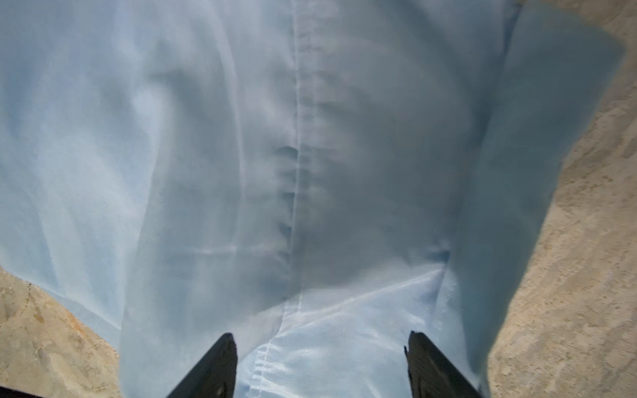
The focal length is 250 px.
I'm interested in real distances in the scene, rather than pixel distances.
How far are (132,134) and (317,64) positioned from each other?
0.106 meters

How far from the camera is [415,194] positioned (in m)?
0.136

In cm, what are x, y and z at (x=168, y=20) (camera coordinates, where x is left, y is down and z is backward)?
(7.4, -8.2, -12.7)

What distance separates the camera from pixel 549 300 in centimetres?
15.8

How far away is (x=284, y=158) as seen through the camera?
0.428ft

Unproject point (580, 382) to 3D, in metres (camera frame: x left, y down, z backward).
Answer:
(-0.172, 0.113, -0.165)

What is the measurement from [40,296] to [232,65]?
0.290 metres

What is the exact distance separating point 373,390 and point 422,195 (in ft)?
0.397

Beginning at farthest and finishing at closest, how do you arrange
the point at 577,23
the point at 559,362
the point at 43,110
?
1. the point at 559,362
2. the point at 43,110
3. the point at 577,23

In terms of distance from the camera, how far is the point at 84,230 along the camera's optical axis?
15.5 centimetres

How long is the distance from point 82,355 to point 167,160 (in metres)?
0.248

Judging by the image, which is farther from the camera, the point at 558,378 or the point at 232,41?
the point at 558,378

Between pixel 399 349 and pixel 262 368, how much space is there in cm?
8.6

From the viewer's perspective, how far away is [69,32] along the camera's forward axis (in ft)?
0.443

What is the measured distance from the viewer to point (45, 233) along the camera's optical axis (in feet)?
0.518

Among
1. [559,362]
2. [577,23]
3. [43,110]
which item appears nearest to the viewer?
[577,23]

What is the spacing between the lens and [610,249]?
0.478 ft

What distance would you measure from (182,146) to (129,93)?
0.040 m

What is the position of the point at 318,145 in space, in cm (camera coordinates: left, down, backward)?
(0.0, -2.5, -12.8)

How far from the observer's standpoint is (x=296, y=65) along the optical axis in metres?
0.119

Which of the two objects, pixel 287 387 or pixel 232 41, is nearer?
pixel 232 41

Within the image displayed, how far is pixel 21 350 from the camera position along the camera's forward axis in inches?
10.36

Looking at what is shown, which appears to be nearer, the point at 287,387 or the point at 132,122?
the point at 132,122
